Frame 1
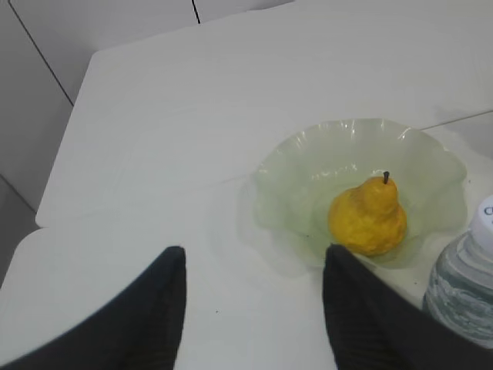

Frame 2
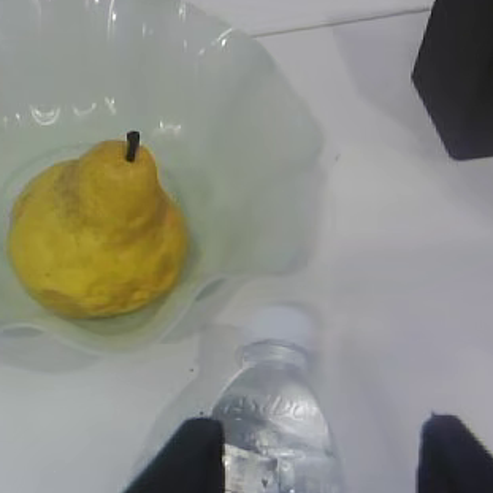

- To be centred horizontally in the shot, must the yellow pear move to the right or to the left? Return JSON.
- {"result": "right"}
